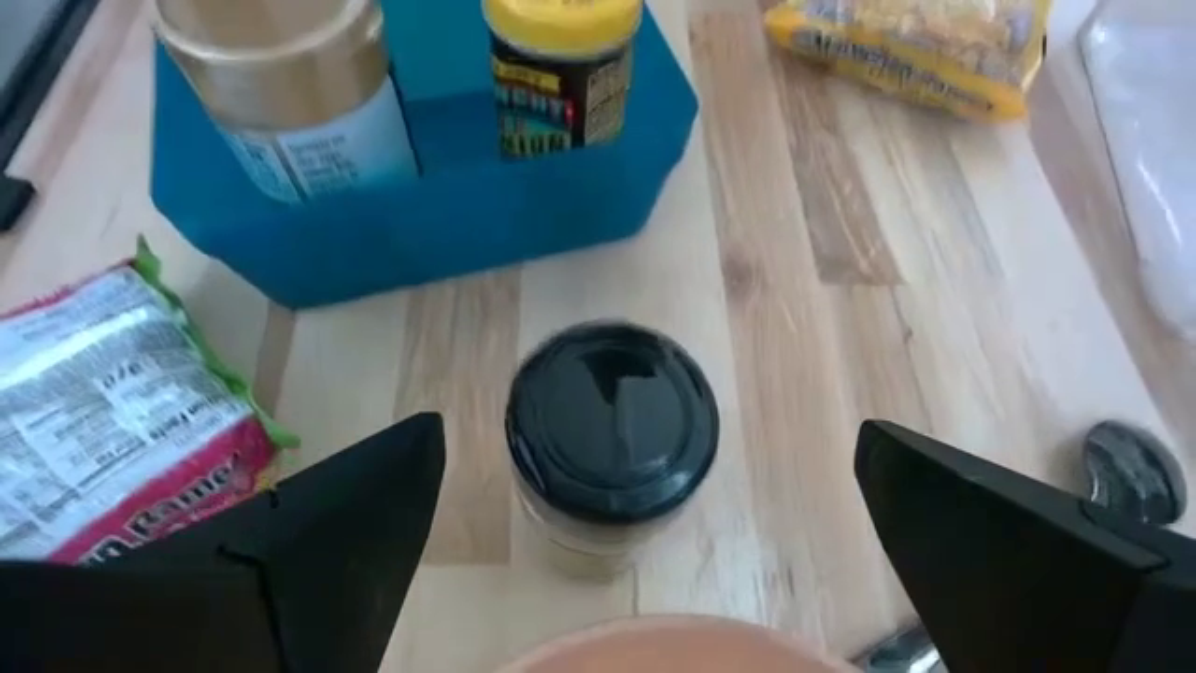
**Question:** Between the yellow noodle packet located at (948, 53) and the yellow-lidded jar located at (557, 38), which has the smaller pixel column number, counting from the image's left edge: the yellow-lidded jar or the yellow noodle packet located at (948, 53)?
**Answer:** the yellow-lidded jar

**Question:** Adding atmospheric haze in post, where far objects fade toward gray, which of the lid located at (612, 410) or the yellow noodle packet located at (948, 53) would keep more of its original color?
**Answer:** the lid

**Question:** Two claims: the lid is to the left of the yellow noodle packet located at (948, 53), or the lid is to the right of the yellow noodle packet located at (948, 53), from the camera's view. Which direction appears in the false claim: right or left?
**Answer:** right

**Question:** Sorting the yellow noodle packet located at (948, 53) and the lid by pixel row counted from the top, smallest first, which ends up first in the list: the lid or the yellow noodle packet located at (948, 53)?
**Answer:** the yellow noodle packet

